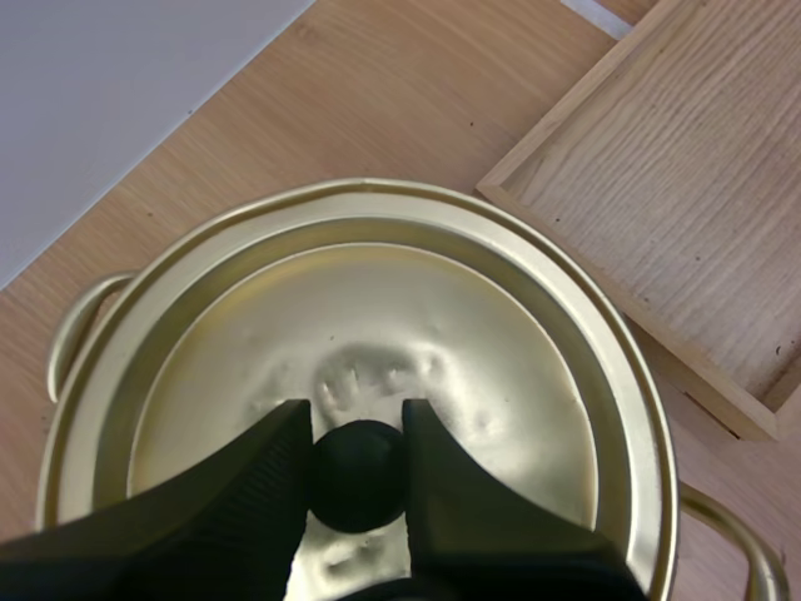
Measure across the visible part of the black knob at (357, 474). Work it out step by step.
Actual span: about 2.6 cm
Edge pixels: (357, 421), (357, 532)
Span in pixels = 532 - 421 = 111 px
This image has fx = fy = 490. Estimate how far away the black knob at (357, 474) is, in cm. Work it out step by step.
Distance = focal length * actual span / span in pixels = 490 * 2.6 / 111 = 11.5 cm
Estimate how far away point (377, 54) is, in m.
0.263
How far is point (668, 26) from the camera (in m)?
0.246
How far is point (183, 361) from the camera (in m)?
0.144
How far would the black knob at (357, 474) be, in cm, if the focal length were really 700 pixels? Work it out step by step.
Distance = focal length * actual span / span in pixels = 700 * 2.6 / 111 = 16.4 cm
